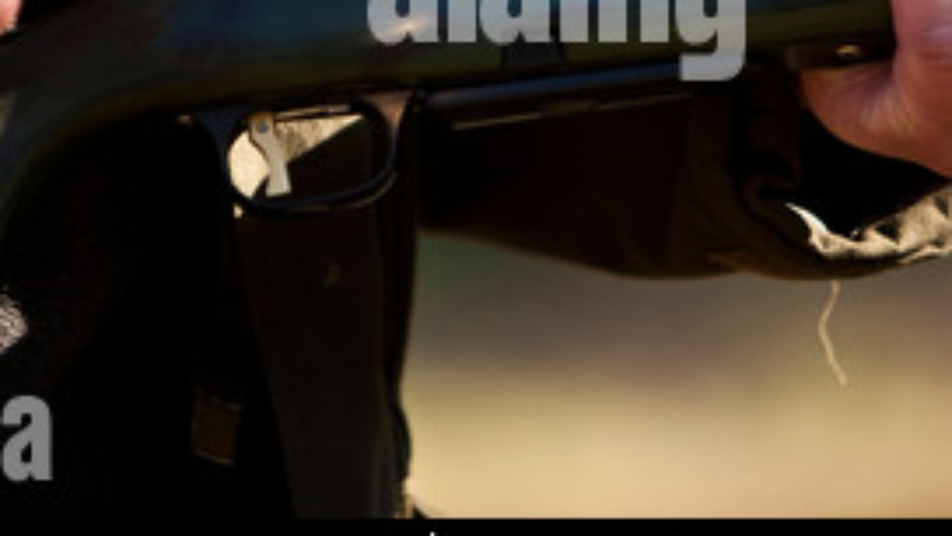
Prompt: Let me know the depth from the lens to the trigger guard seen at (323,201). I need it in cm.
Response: Around 76.1 cm

